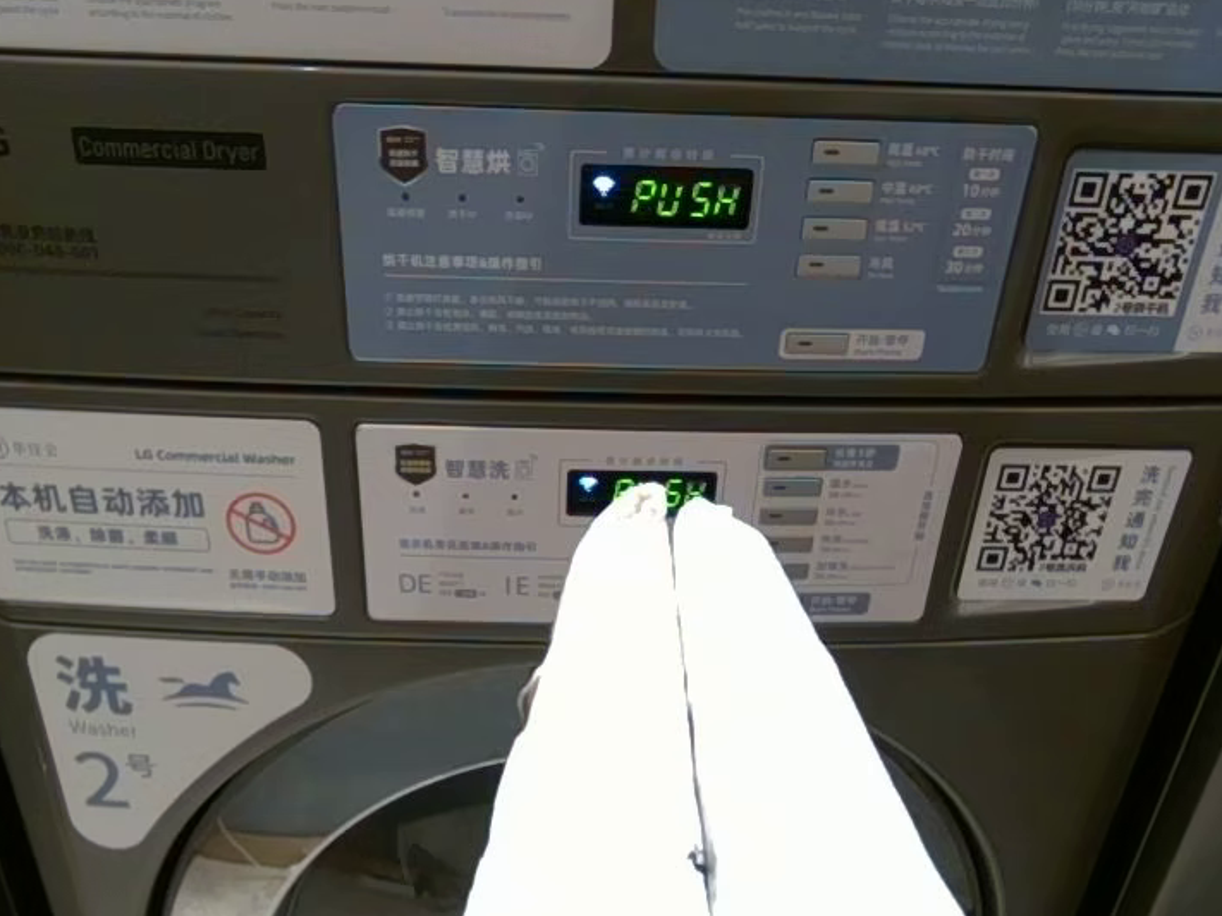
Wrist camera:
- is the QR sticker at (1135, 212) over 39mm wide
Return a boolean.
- True
